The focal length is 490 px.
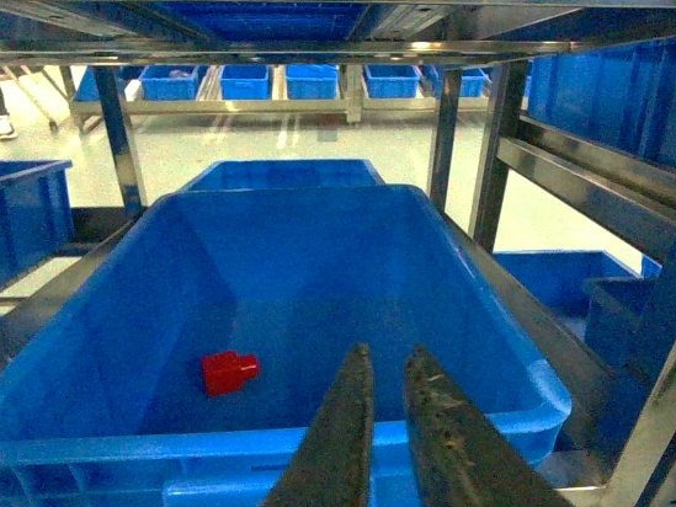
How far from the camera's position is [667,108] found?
1.992ft

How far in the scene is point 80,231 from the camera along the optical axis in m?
1.118

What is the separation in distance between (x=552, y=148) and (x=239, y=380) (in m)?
0.679

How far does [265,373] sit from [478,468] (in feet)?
1.682

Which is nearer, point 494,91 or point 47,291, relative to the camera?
point 47,291

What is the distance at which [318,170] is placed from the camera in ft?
3.575

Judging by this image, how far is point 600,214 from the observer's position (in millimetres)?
665

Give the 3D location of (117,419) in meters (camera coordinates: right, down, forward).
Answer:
(-0.186, 0.140, 0.418)

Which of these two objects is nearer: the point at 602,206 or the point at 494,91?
the point at 602,206

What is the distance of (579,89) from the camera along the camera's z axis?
34.12 inches

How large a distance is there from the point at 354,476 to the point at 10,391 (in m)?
0.287

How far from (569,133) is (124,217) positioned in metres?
0.910

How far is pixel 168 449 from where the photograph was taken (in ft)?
0.775

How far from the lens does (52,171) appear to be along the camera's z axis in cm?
99.6

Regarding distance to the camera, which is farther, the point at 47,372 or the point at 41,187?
the point at 41,187

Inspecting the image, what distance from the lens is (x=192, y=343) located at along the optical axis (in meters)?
0.601

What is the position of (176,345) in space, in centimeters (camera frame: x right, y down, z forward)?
(-19.3, 11.0, 59.3)
